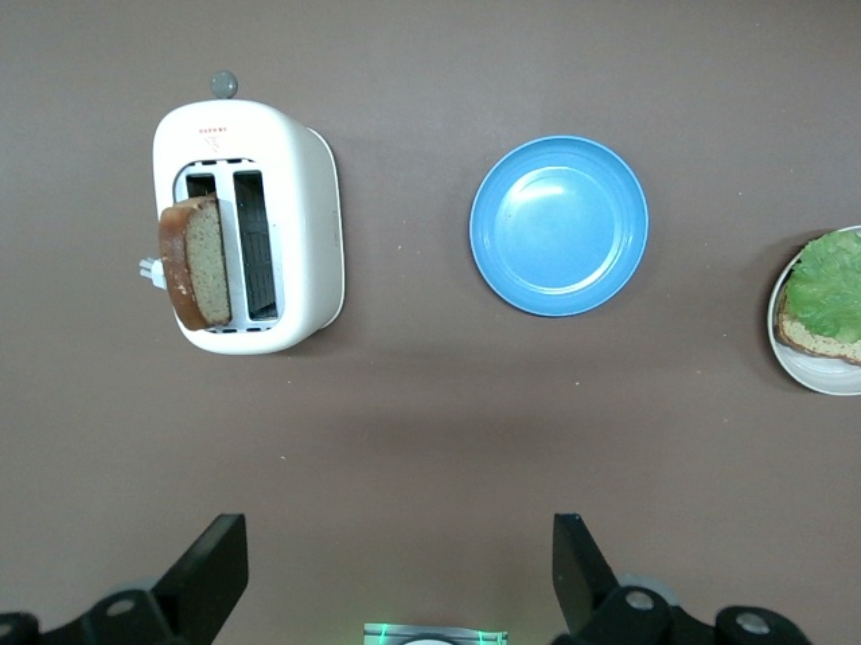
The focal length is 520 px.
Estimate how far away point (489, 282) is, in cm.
59.1
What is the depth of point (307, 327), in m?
0.48
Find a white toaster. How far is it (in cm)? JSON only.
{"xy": [240, 151], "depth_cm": 43.6}
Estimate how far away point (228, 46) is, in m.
0.57
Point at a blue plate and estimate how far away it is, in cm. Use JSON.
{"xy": [560, 214], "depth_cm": 59.1}
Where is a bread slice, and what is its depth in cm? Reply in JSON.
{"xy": [190, 225], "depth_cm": 39.5}
